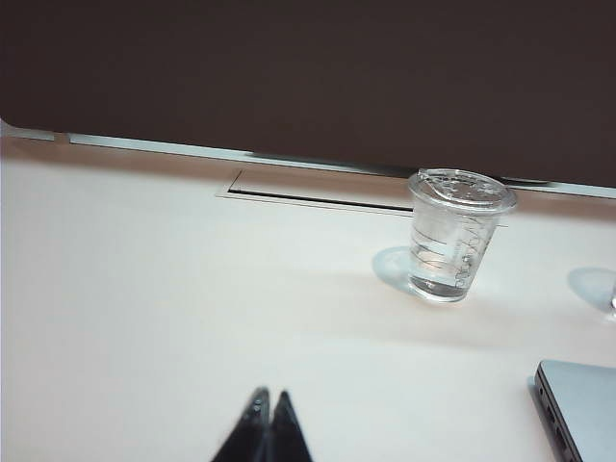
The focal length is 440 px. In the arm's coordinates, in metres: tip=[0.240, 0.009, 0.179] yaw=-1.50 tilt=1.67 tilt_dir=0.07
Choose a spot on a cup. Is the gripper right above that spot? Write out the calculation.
Cup: pixel (458, 204)
Where the gripper would land: below the picture
Error right in the picture ≈ 0.132 m
Error up in the picture ≈ 0.276 m
Picture right, in the arm's axes = (cos(yaw), sin(yaw)) = (cos(-1.50), sin(-1.50)) = (0.071, -0.997)
Picture up, in the arm's axes = (-sin(yaw), cos(yaw)) = (0.997, 0.071)
Move = error right × picture right + error up × picture up = 0.132 × (0.071, -0.997) + 0.276 × (0.997, 0.071) = (0.285, -0.112) m
New position = tip + move = (0.240, 0.009) + (0.285, -0.112) = (0.525, -0.103) m
Length of the move = √(0.285² + (-0.112)²) = 0.306 m
Lined up (within 0.02 m)? 0.306 ≥ 0.02, so no
